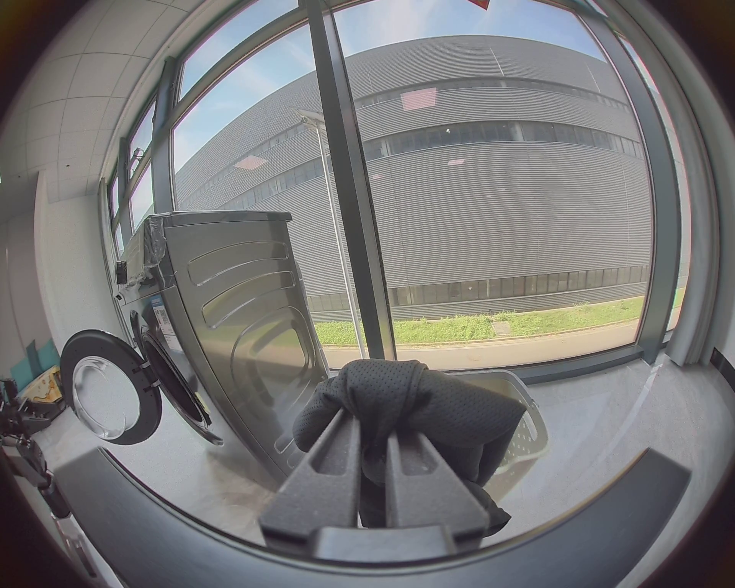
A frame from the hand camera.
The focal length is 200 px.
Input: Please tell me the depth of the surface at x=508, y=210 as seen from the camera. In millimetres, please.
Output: 604
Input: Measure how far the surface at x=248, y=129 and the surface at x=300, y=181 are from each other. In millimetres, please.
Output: 497
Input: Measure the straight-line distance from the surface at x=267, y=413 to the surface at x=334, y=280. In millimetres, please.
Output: 593
